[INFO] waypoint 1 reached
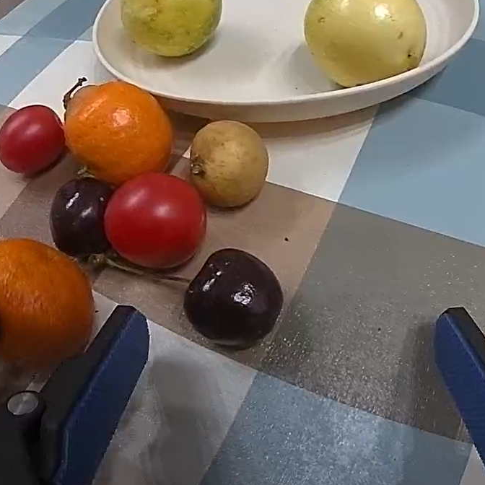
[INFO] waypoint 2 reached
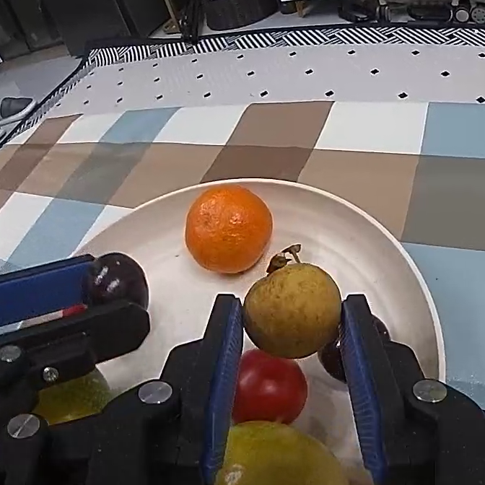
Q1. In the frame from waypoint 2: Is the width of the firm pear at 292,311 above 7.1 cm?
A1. No

